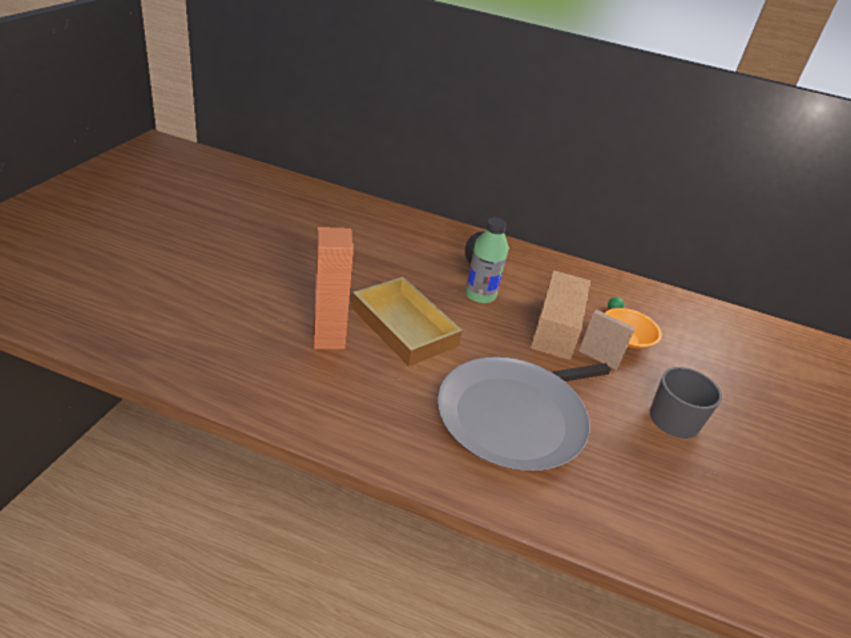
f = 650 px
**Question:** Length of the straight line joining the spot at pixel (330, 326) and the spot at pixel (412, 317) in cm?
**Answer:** 15.4 centimeters

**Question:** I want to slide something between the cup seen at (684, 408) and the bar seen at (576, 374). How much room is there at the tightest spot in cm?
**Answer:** 7.5 centimeters

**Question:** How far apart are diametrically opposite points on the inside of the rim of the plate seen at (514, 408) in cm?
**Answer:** 20.2 centimeters

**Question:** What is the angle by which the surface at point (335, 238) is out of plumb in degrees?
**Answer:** 90 degrees

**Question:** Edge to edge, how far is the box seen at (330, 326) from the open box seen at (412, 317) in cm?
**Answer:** 3.6 centimeters

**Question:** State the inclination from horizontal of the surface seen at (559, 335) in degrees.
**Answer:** 90 degrees

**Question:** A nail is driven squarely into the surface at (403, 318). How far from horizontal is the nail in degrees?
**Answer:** 90 degrees

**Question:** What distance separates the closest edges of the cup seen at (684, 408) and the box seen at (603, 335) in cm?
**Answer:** 7.2 centimeters

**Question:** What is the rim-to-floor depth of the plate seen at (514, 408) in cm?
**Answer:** 1.5 centimeters

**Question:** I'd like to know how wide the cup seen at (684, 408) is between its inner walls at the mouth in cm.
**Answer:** 7.4 centimeters

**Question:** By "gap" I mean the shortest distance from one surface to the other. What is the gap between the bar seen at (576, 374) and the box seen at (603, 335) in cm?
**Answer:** 0.9 centimeters

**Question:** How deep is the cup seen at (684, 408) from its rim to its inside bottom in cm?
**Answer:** 5.9 centimeters

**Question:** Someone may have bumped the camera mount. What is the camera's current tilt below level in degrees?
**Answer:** 38 degrees

